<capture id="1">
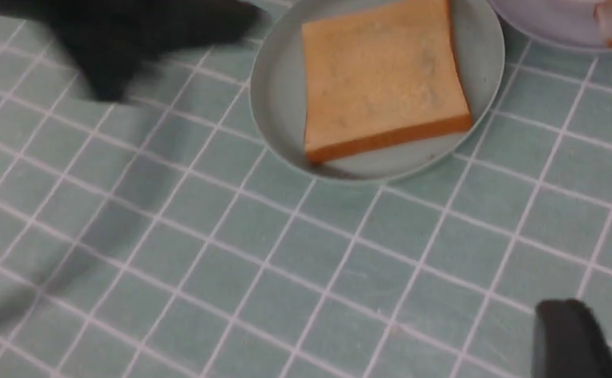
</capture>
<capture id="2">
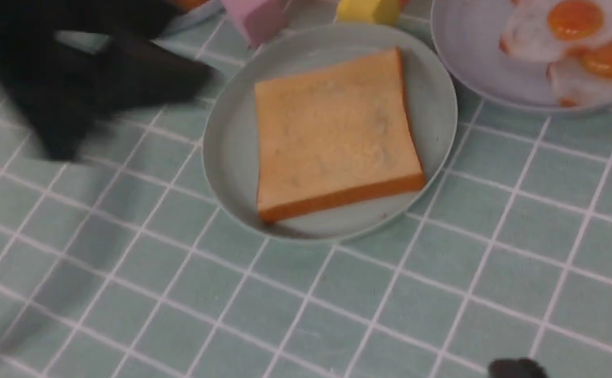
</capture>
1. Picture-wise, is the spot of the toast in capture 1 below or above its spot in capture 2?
Above.
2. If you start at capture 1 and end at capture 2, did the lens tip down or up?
Up.
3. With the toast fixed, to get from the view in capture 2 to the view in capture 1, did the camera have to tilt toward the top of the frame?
No.
